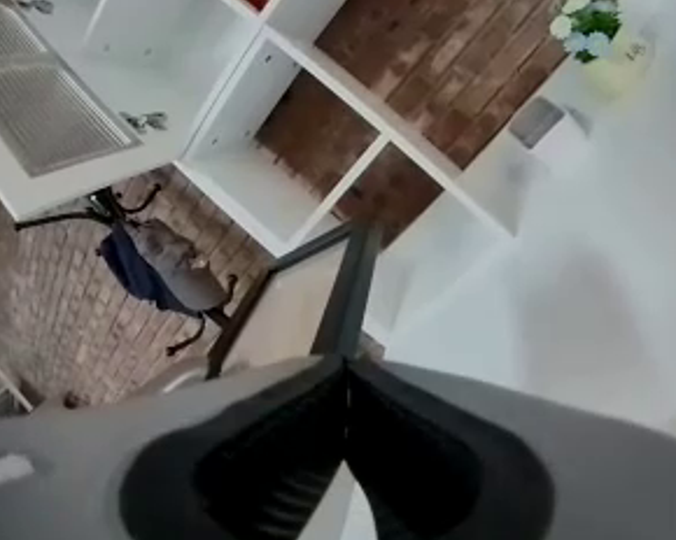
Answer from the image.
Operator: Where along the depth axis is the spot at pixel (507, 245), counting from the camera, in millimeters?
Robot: 532
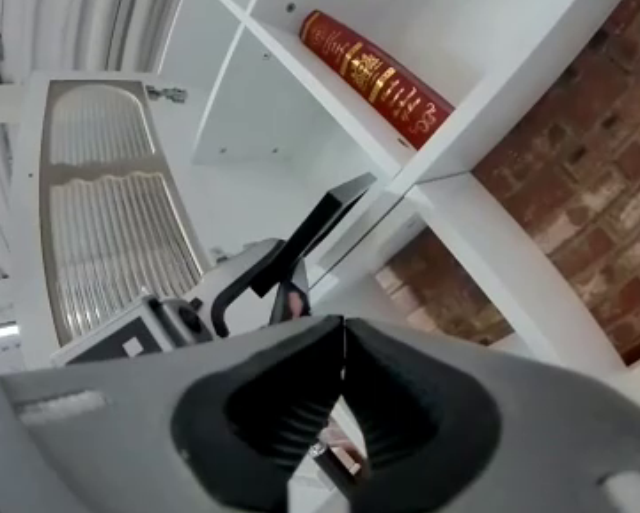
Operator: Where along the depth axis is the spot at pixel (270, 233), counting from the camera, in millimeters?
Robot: 491
